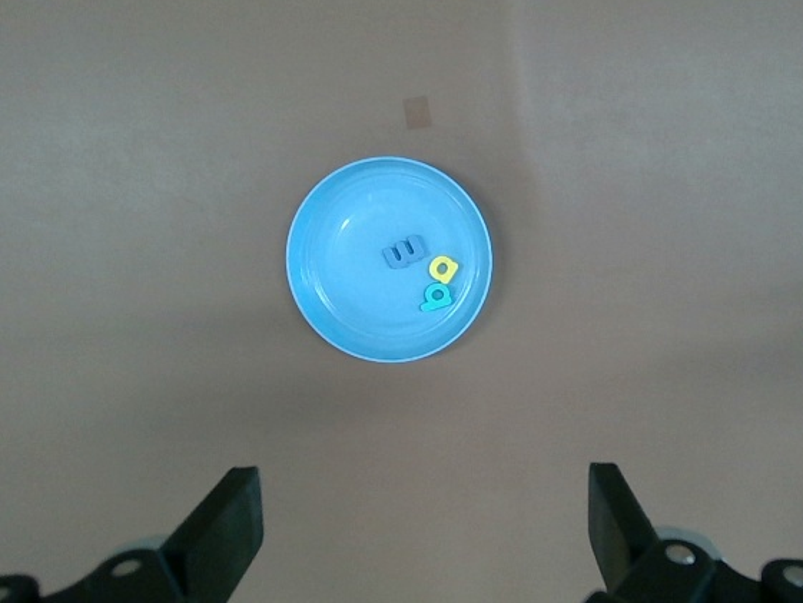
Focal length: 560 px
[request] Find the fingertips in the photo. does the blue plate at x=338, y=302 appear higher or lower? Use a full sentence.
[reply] In the photo, the blue plate at x=338, y=302 appears higher than the fingertips.
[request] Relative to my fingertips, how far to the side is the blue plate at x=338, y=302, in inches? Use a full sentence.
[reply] For the fingers to line up with the blue plate at x=338, y=302, the hand should shift 4.5 inches left.
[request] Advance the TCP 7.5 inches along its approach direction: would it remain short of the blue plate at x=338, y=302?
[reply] yes
